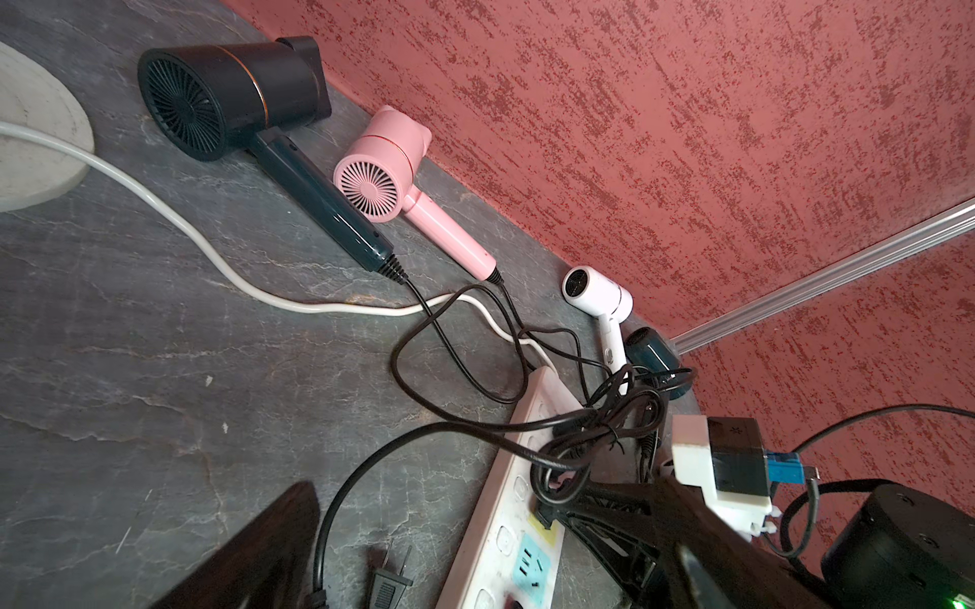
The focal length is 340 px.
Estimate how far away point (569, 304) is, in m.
0.583
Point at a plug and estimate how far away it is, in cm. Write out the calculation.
Position in the image: (391, 584)
Endpoints: (373, 574), (412, 581)
Span in the image = sqrt((412 - 373)**2 + (581 - 574)**2) = 40 px
Actual span ~ 2.4 cm
Distance from the camera = focal length * actual span / span in the image = 340 * 2.4 / 40 = 20.4 cm
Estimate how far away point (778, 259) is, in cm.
70.2
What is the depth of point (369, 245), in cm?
30.5
